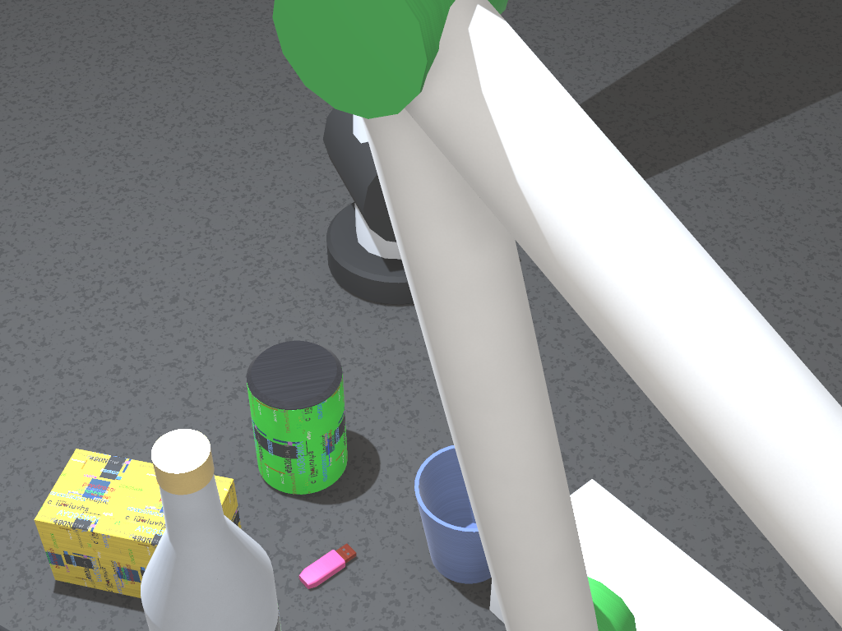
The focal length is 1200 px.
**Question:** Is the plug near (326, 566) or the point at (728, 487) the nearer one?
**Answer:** The point at (728, 487).

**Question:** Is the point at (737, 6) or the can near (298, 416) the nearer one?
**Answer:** The can near (298, 416).

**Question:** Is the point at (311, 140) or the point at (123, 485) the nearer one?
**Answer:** The point at (123, 485).

